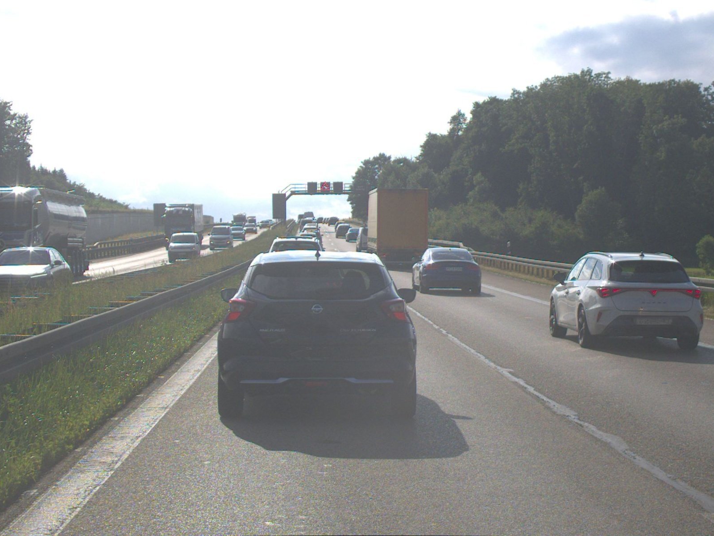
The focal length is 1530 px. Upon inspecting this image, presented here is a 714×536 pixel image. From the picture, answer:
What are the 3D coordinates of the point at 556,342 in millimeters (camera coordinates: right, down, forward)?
(3170, 1175, 24289)

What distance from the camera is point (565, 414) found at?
14.0m

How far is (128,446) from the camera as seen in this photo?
1155 cm

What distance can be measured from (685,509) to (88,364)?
21.1 ft

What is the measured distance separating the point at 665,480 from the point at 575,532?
2.12m

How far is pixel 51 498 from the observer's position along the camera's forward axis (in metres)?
9.35

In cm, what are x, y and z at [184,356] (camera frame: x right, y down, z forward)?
(-219, 111, 1943)

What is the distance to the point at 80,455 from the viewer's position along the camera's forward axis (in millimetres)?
11156

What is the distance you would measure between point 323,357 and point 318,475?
2495 millimetres

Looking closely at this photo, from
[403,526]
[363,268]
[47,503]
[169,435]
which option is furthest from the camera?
[363,268]

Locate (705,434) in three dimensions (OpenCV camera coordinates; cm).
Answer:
(291, 138, 1276)

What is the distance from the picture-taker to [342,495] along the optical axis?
30.6ft

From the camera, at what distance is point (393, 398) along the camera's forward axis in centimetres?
1321

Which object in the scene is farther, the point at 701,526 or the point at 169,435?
the point at 169,435

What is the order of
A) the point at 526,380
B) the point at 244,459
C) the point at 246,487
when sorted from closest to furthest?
the point at 246,487
the point at 244,459
the point at 526,380

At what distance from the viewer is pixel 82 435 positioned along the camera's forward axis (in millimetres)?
11434

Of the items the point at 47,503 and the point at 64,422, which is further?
the point at 64,422

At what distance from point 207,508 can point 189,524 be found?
578 mm

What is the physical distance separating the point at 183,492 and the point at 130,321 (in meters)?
9.80

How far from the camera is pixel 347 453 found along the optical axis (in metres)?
11.3

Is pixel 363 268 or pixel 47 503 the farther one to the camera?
pixel 363 268

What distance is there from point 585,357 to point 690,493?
11.8m

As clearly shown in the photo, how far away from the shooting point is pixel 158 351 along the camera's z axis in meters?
17.9
